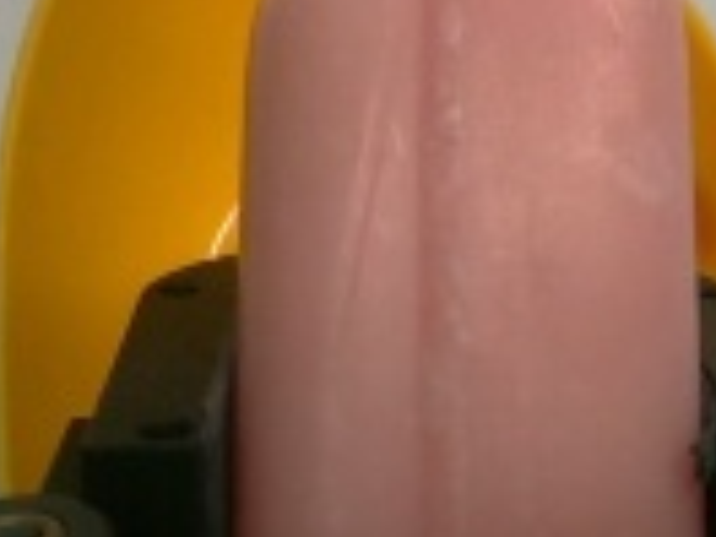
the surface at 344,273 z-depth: 66 mm
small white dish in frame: No
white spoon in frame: No
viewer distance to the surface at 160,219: 123 mm
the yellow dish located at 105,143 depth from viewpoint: 115 mm
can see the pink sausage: Yes
